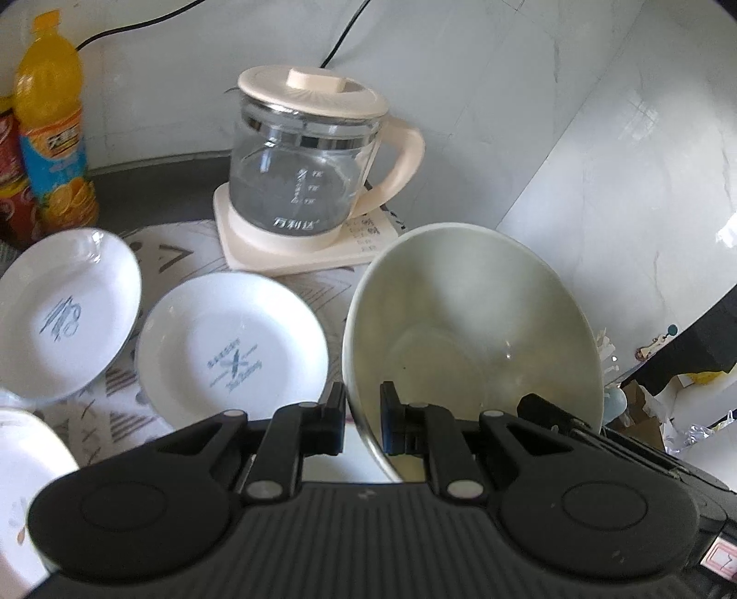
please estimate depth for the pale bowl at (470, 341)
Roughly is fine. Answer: 21 centimeters
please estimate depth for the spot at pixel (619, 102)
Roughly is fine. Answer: 54 centimeters
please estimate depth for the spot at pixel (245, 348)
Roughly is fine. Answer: 31 centimeters
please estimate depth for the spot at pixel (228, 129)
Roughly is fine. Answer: 40 centimeters
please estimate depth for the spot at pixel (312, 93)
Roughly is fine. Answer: 26 centimeters
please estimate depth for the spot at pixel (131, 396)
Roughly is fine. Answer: 25 centimeters
